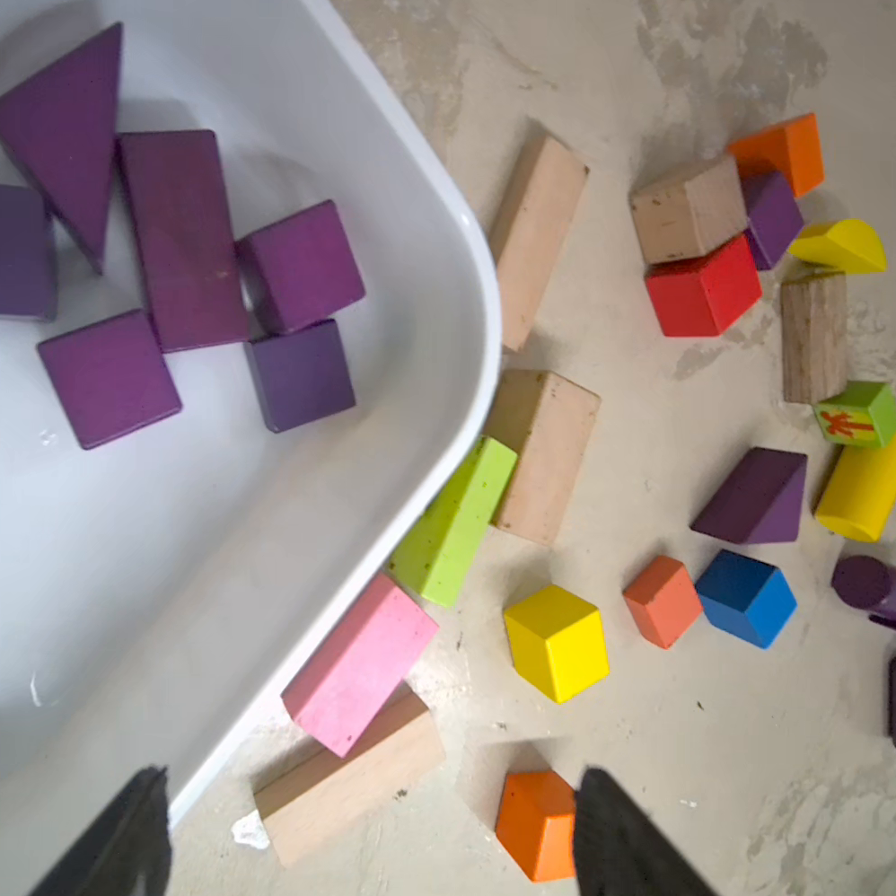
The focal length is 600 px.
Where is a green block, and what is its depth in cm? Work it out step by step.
Pixel: (435, 553)
Endpoints: (417, 594), (486, 437)
Apparent size = √((486 - 417)² + (594 - 437)²) = 171 px
Real size ≈ 5.9 cm
Depth = focal length × real size / apparent size = 600 × 5.9 / 171 = 20.7 cm
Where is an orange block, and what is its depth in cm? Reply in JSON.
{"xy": [538, 808], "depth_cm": 26.2}
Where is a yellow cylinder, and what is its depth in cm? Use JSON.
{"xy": [866, 478], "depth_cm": 32.4}
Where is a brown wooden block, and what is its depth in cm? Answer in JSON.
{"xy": [543, 411], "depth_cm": 22.6}
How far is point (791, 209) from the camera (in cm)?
26.2
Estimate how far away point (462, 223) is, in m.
0.161
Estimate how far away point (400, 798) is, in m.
0.260
